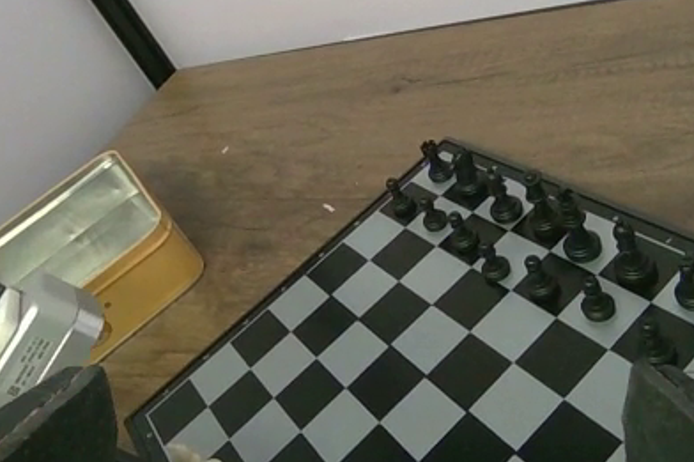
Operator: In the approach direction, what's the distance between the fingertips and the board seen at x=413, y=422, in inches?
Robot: I'd say 6.9 in.
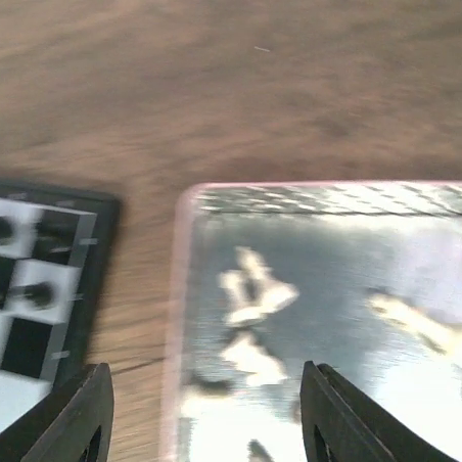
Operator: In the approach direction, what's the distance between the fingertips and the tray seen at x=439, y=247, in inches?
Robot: I'd say 4.7 in.
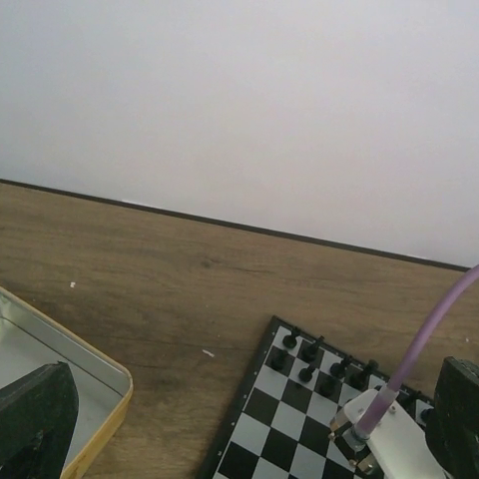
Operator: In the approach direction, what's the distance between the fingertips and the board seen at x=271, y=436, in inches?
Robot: I'd say 7.9 in.
